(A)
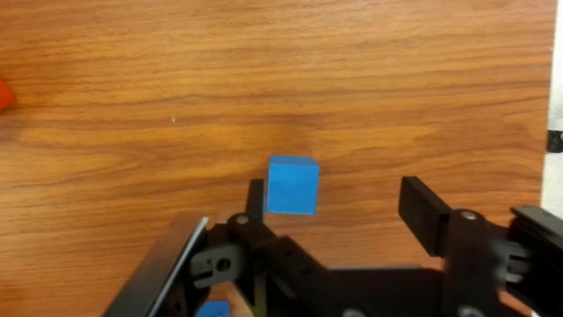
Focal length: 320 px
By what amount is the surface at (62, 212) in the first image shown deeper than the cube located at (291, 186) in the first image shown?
0.038 m
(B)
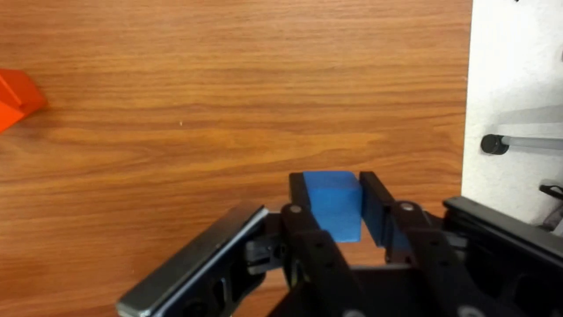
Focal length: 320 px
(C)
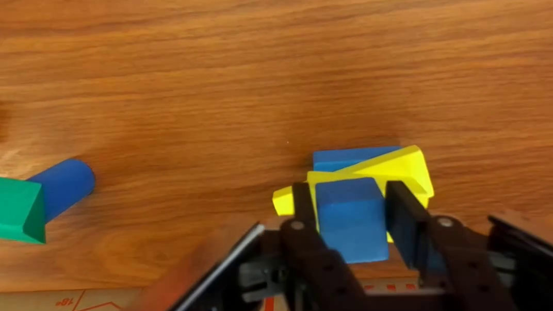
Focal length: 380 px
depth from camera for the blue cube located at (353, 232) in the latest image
0.168 m
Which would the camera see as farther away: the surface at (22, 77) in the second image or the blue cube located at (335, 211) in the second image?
the surface at (22, 77) in the second image
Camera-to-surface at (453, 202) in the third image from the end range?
0.228 m
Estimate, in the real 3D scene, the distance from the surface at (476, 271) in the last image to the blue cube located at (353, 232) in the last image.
0.077 m
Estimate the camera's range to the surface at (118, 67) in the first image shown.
0.210 m
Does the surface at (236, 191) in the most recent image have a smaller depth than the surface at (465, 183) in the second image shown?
yes
